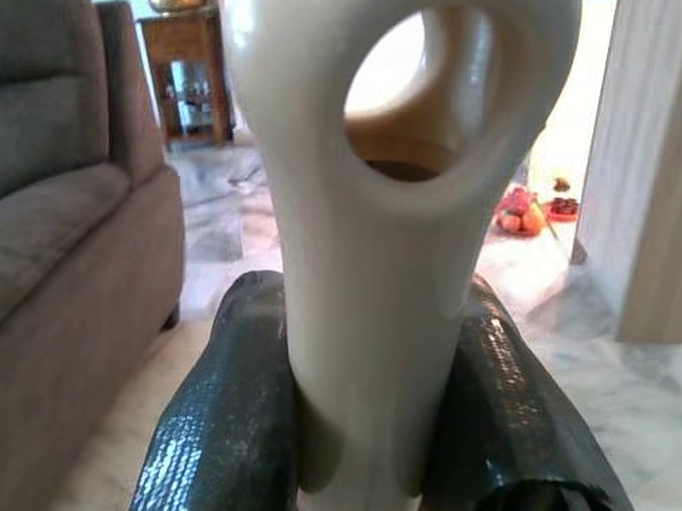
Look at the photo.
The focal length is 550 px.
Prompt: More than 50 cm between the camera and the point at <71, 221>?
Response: Yes

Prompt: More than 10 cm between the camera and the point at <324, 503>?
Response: No

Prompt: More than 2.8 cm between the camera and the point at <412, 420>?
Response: Yes

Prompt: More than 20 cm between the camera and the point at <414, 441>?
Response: No

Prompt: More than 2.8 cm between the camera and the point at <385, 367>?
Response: Yes

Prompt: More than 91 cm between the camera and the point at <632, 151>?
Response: Yes

